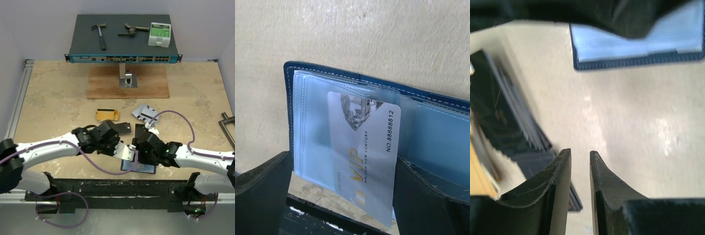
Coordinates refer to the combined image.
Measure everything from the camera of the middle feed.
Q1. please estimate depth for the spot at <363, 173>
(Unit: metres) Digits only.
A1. 0.140

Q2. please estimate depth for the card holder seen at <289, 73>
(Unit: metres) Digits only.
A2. 0.160

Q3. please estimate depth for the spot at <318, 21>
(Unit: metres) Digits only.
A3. 0.138

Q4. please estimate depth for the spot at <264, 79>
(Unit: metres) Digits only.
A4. 0.176

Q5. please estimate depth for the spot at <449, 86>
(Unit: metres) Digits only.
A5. 0.122

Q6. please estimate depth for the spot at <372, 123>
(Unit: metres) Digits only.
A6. 0.123

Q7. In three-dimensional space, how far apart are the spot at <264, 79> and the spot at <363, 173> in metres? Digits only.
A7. 0.113

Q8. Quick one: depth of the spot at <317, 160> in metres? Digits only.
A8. 0.168

